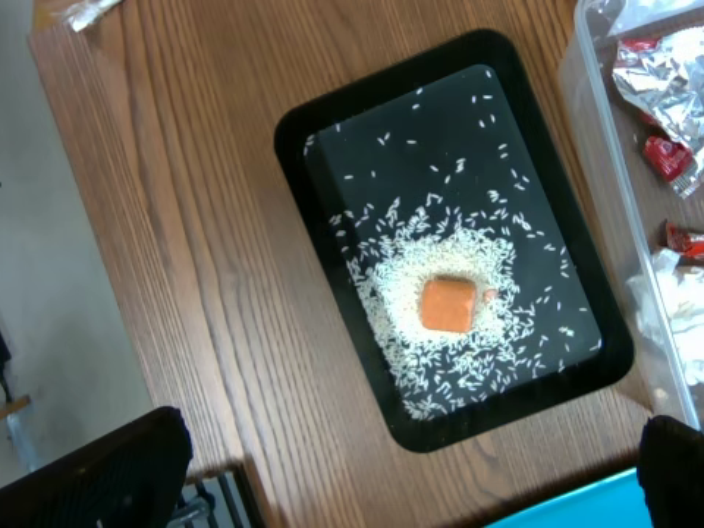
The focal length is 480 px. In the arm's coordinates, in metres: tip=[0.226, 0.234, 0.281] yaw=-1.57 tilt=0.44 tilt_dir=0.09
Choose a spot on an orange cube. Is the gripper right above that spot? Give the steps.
Orange cube: at (448, 299)
Going straight down, the gripper lands at: (427, 302)
Gap right in the image: about 0.015 m
Gap up in the image: about 0.003 m
Image right, in the arm's axes = (cos(yaw), sin(yaw)) = (cos(-1.57), sin(-1.57)) = (0.001, -1.000)
Image up, in the arm's axes = (-sin(yaw), cos(yaw)) = (1.000, 0.001)
Move = gap right * image right + gap up * image up = 0.015 * (0.001, -1.000) + 0.003 * (1.000, 0.001) = (0.003, -0.015) m
Target = tip + move = (0.226, 0.234) + (0.003, -0.015) = (0.229, 0.219) m
Length of the move = sqrt(0.003^2 + (-0.015)^2) = 0.015 m
Lined up (within 0.02 m)? 0.015 < 0.02, so yes
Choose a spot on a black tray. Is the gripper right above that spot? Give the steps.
Black tray: at (480, 52)
Going straight down, the gripper lands at: (427, 302)
Gap right in the image: about 0.037 m
Gap up in the image: about 0.193 m
Image right, in the arm's axes = (cos(yaw), sin(yaw)) = (cos(-1.57), sin(-1.57)) = (0.001, -1.000)
Image up, in the arm's axes = (-sin(yaw), cos(yaw)) = (1.000, 0.001)
Move = gap right * image right + gap up * image up = 0.037 * (0.001, -1.000) + 0.193 * (1.000, 0.001) = (0.193, -0.037) m
Target = tip + move = (0.226, 0.234) + (0.193, -0.037) = (0.419, 0.197) m
Length of the move = sqrt(0.193^2 + (-0.037)^2) = 0.197 m
Lined up (within 0.02 m)? 0.197 >= 0.02, so no
